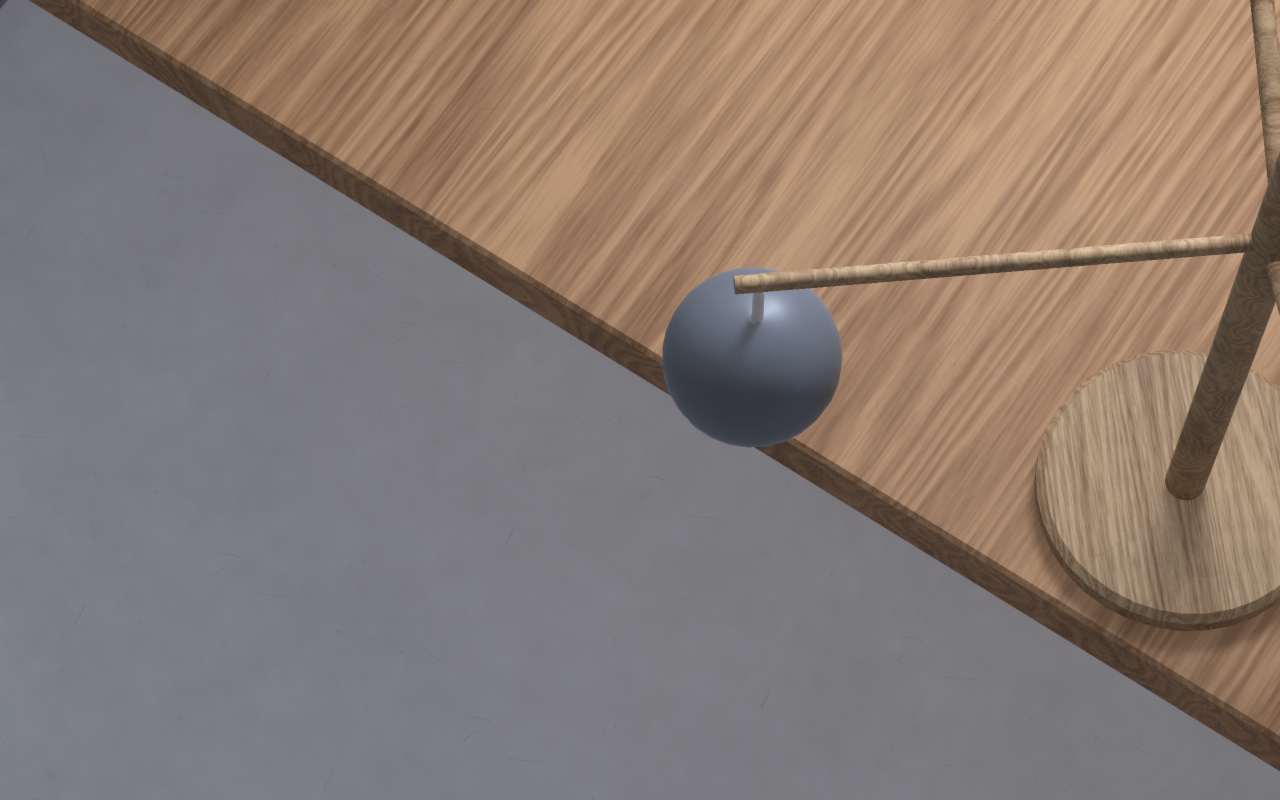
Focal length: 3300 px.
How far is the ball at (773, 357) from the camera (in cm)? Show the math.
Physical size ≈ 6.0 cm
Edges: (662, 357), (841, 357)
Size in the image = 841 - 662 = 179 px
Distance = focal length · physical size / size in the image = 3300 · 6.0 / 179 = 110.6 cm
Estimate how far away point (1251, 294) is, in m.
1.098
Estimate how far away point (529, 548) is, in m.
2.110
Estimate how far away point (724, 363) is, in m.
1.091
